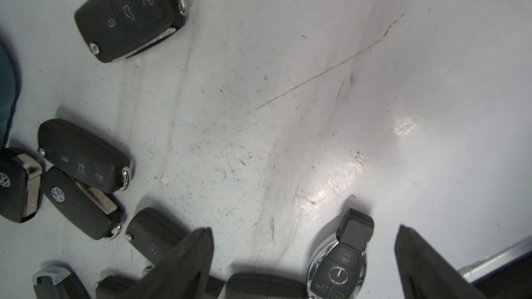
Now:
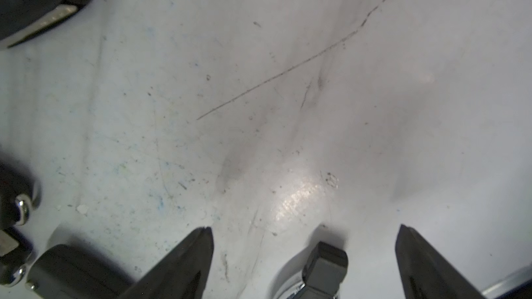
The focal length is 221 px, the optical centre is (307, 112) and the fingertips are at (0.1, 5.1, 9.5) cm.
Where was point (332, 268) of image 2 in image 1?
[361, 228]
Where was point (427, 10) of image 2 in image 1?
[436, 23]
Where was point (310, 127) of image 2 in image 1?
[343, 115]
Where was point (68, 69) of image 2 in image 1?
[163, 73]
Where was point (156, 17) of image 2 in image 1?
[229, 34]
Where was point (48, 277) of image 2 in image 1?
[142, 230]
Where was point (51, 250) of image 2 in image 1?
[143, 211]
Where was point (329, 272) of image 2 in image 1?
[359, 232]
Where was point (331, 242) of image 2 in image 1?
[360, 209]
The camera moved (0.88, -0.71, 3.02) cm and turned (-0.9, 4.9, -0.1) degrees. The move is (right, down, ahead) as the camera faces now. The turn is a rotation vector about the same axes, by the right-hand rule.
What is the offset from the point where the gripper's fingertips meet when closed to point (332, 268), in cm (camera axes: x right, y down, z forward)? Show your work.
Same point in image 1: (361, 228)
Lens distortion: small
With the camera's turn undone = (361, 228) rotated by (0.9, -4.9, 0.1) degrees = (341, 222)
Disparity in y = 222 - 268 = -46 px
Pixels from centre = 222 - 112 = 110 px
Depth = (focal length * move down - pixels from centre * move ahead) / disparity = (221 * (-0.71) - 110 * 3.02) / (-46) = (-156.91 - 332.2) / (-46) = -489.11 / (-46) = 10.6 cm
Right of the camera: about 1.2 cm
Down from the camera: about 7.0 cm
From the fingertips = (right, down, depth) - fingertips = (1.2, 7.0, 10.6) - (0.1, 5.1, 9.5) = (1.1, 1.9, 1.1) cm
Is that point where the fingertips would close? no
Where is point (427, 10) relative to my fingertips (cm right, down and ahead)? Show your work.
Same point in image 1: (436, 23)
Lens distortion: small
With the camera's turn undone = (436, 23) rotated by (0.9, -4.9, 0.1) degrees = (413, 23)
Disparity in x = 413 - 427 = -14 px
Pixels from centre = 413 - 307 = 106 px
Depth = (focal length * move right - pixels from centre * move ahead) / disparity = (221 * 0.88 - 106 * 3.02) / (-14) = (194.48 - 320.12) / (-14) = -125.64 / (-14) = 9.0 cm
Right of the camera: about 4.9 cm
Down from the camera: about -3.9 cm
From the fingertips = (right, down, depth) - fingertips = (4.9, -3.9, 9.0) - (0.1, 5.1, 9.5) = (4.8, -9.0, -0.5) cm
Is that point where the fingertips would close? no
